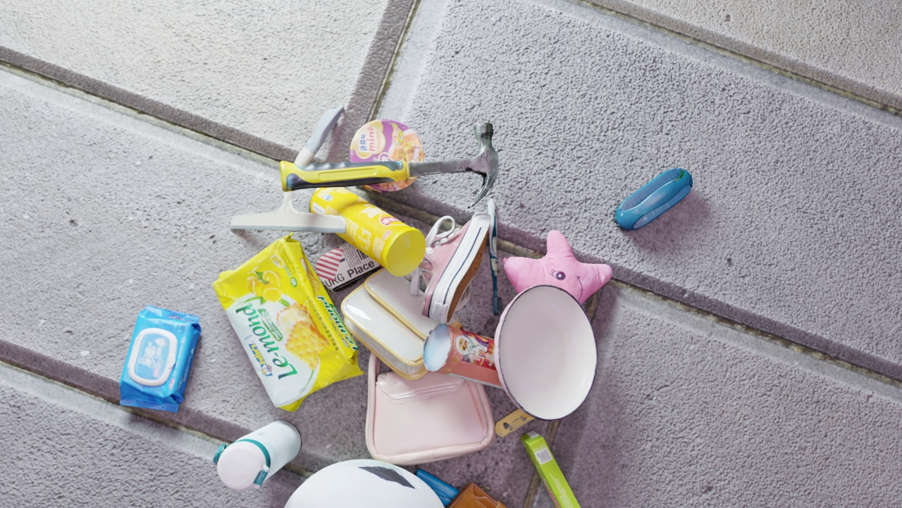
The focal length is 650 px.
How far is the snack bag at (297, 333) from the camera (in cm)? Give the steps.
Edge pixels: (251, 257), (322, 388)
Real size across the view: about 22.5 cm
Apparent size = sqrt((322 - 251)^2 + (388 - 257)^2) = 149 px
Distance = focal length * real size / apparent size = 650 * 22.5 / 149 = 98.2 cm
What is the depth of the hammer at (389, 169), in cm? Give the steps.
Edge pixels: (284, 191), (495, 149)
Real size across the view: about 31.7 cm
Apparent size = sqrt((495 - 284)^2 + (191 - 149)^2) = 215 px
Distance = focal length * real size / apparent size = 650 * 31.7 / 215 = 95.8 cm
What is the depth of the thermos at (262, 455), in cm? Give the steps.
Edge pixels: (218, 476), (301, 438)
Real size across the view: about 12.7 cm
Apparent size = sqrt((301 - 218)^2 + (476 - 438)^2) = 91 px
Distance = focal length * real size / apparent size = 650 * 12.7 / 91 = 90.7 cm
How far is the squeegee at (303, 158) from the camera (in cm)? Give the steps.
Edge pixels: (338, 105), (338, 233)
Real size across the view: about 20.1 cm
Apparent size = 233 - 105 = 128 px
Distance = focal length * real size / apparent size = 650 * 20.1 / 128 = 102.1 cm
